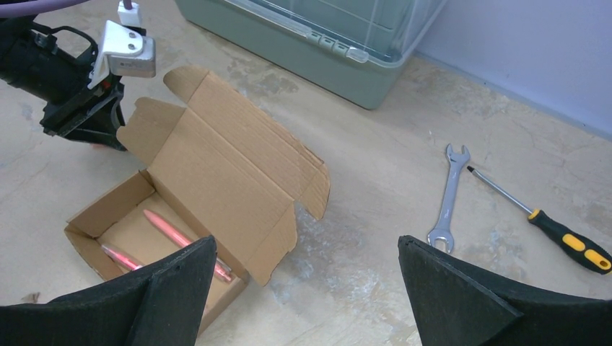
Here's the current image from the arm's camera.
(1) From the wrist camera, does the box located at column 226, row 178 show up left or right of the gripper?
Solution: left
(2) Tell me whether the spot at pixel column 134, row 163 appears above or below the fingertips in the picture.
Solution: above
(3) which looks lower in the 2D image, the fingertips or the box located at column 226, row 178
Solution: the fingertips
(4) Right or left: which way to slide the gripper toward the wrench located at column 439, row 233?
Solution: right
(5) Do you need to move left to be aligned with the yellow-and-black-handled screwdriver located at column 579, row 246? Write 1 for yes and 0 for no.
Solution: 0
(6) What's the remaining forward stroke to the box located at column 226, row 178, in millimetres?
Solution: approximately 146 millimetres
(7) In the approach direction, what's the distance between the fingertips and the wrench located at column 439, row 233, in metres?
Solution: approximately 0.138 metres
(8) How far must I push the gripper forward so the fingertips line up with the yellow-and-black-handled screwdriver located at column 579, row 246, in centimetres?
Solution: approximately 11.4 centimetres
